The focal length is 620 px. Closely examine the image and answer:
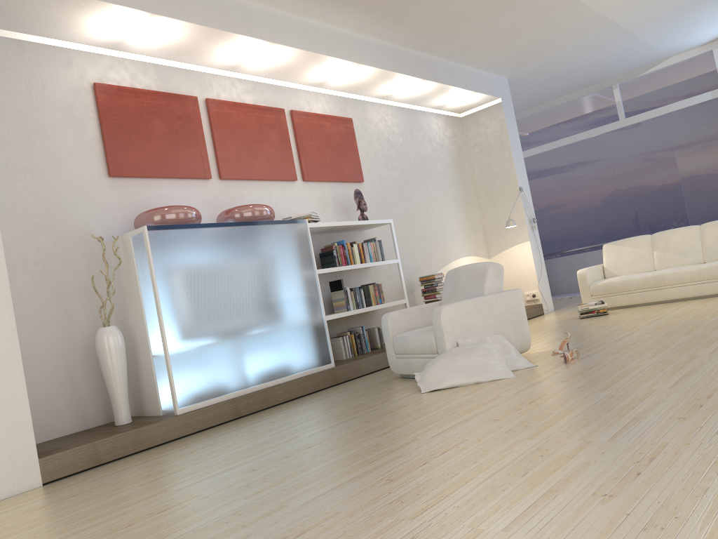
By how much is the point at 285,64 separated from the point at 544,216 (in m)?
10.5

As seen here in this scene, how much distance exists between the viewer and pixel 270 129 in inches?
257

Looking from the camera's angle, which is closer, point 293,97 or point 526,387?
point 526,387

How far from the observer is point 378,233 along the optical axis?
763 centimetres

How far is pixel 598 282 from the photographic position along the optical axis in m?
7.94

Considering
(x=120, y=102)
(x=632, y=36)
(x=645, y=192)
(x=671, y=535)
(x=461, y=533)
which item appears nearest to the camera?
(x=671, y=535)

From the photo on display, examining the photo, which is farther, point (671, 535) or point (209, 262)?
point (209, 262)

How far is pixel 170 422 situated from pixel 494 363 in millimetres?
2351

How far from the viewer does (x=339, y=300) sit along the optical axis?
255 inches

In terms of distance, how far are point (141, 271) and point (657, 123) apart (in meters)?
14.5

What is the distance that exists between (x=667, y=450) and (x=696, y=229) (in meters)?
6.36

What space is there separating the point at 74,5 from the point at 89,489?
3390 mm

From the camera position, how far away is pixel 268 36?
5773 mm

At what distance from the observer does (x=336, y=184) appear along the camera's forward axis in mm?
7202

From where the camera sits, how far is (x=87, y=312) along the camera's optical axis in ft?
15.8

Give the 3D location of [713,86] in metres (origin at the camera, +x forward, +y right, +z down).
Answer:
(15.85, 9.03, -4.66)

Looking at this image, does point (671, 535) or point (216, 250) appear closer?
point (671, 535)

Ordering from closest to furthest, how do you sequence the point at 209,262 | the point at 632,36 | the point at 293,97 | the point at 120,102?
1. the point at 209,262
2. the point at 120,102
3. the point at 293,97
4. the point at 632,36

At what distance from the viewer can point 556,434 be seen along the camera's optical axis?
276 centimetres

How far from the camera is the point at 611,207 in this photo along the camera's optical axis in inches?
606

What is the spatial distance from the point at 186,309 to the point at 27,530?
206 centimetres

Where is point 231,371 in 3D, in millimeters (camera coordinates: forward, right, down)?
(4885, -1005, 801)

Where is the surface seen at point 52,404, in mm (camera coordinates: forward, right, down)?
(4508, -2224, 979)
